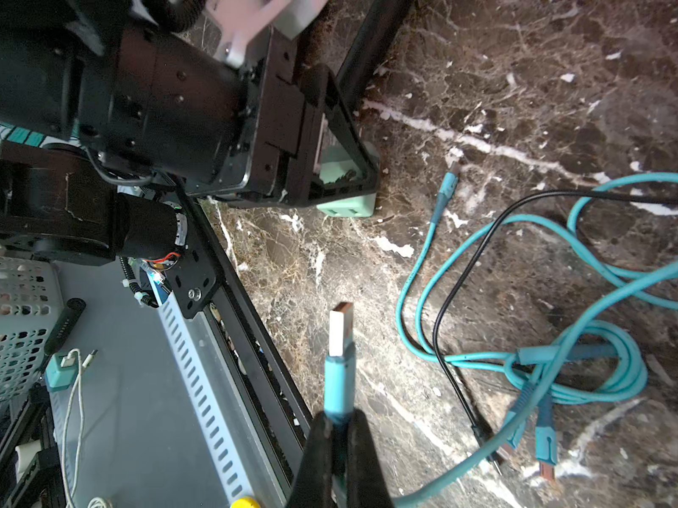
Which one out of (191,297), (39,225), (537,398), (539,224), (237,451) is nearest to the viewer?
(537,398)

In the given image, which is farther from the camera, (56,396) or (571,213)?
(56,396)

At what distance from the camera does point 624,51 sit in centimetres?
15.8

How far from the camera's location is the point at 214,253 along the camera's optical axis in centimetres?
31.1

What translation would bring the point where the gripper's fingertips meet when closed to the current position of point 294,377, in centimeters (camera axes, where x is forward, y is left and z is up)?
(15.1, 3.8, -4.7)

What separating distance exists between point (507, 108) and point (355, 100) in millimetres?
108

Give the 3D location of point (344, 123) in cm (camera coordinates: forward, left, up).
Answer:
(16.2, -0.3, 6.8)

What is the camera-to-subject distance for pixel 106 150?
11.6cm

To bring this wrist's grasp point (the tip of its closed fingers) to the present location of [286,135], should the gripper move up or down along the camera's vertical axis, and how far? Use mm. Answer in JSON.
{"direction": "up", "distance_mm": 103}

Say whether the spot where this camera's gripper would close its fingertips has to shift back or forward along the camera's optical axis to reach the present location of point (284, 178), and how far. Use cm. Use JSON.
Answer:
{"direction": "forward", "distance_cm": 4.2}

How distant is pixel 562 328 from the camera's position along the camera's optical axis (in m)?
0.158

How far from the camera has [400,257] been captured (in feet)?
0.683

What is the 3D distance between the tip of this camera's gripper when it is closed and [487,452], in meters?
0.114

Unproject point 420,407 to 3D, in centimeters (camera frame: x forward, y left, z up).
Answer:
(19.1, -5.5, -9.7)

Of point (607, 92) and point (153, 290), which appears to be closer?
point (607, 92)

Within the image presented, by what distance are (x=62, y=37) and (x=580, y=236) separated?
0.786 ft

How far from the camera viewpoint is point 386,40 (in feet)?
0.723

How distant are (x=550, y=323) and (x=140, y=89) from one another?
22.3 centimetres

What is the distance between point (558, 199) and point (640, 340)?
0.252ft

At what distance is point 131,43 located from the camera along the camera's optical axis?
0.107 m

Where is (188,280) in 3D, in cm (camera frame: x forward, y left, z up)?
(31.6, 17.0, -2.8)

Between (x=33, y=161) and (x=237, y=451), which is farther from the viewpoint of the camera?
(x=237, y=451)

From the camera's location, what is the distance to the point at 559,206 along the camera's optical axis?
0.540 feet

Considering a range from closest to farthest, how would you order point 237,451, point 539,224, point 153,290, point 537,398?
point 537,398
point 539,224
point 237,451
point 153,290

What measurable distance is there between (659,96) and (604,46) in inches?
1.53

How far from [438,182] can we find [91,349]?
1.791 feet

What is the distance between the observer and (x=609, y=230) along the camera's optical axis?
0.153 meters
